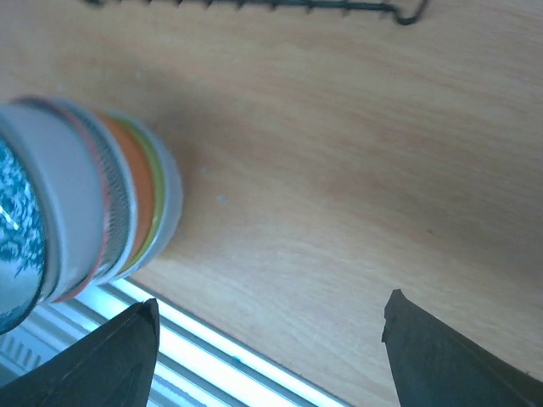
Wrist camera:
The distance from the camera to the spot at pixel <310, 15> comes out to 10in.
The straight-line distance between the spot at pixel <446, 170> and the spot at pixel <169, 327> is 10in.
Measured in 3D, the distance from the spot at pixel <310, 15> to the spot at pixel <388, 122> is 4in.
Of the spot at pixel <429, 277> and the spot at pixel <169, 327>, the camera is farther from the spot at pixel <169, 327>.
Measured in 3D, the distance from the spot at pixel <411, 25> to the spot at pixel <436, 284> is 7in.
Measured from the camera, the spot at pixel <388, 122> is 10in away.
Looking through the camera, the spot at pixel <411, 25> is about 10in away.
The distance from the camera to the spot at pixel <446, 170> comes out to 9in.
